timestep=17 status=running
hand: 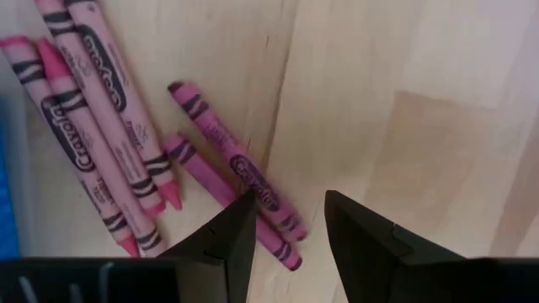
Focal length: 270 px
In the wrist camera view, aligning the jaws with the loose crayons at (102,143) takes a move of 70 mm to the left and 24 mm up.
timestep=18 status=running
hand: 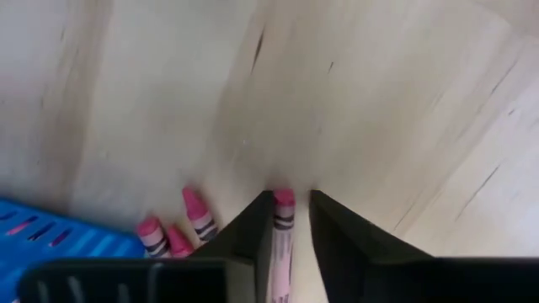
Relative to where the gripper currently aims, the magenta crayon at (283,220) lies 4 mm to the left and 8 mm down.
